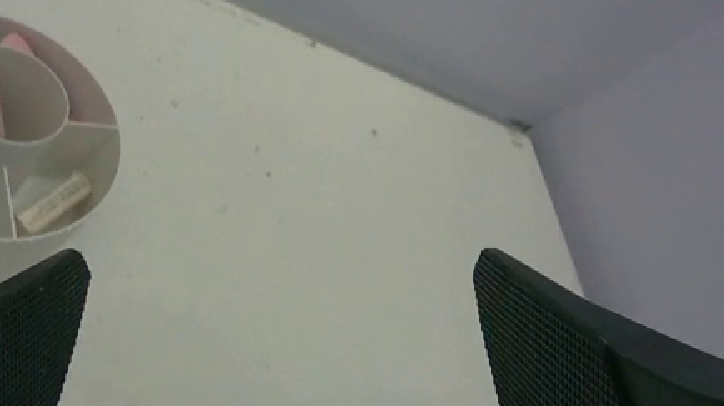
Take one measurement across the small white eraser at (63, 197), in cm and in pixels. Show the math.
Real span ≈ 4.9 cm
Edges: (23, 227), (86, 181)
Span in the image = √((86 − 23)² + (227 − 181)²) = 78 px
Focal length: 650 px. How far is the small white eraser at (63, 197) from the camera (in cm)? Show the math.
Distance = focal length × real span / span in the image = 650 × 4.9 / 78 = 40.8 cm
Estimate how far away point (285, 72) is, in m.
0.704
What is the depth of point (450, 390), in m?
0.634
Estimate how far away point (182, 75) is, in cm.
60.0
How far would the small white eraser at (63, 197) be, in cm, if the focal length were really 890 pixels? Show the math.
Distance = focal length × real span / span in the image = 890 × 4.9 / 78 = 55.9 cm
